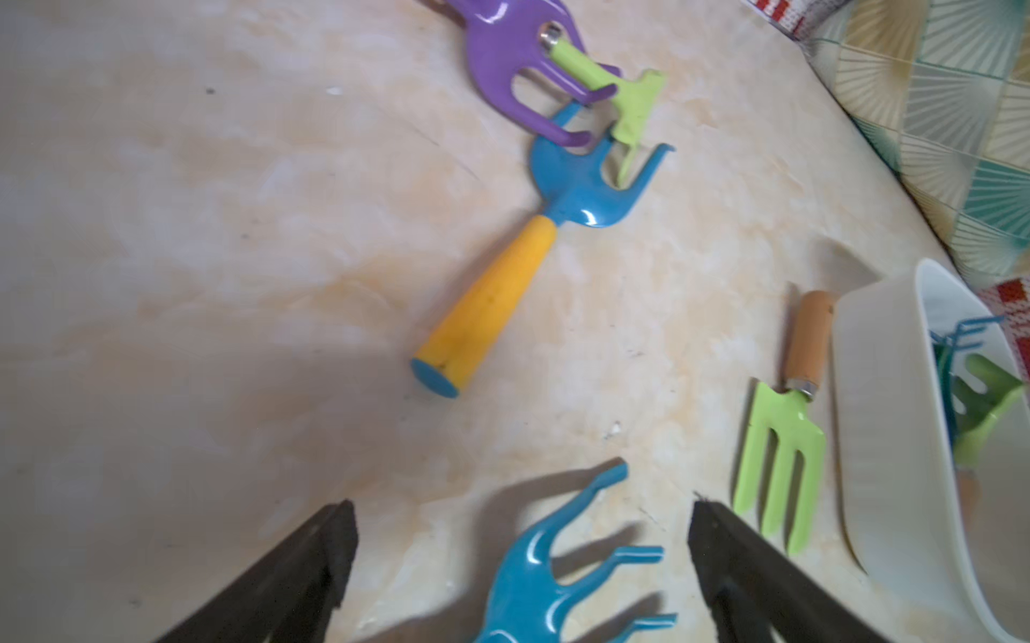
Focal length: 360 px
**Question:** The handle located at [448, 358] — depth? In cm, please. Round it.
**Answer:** Approximately 15 cm.

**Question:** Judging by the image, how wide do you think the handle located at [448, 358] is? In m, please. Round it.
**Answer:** I'd say 0.02 m.

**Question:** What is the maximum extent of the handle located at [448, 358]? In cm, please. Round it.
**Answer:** It measures roughly 10 cm.

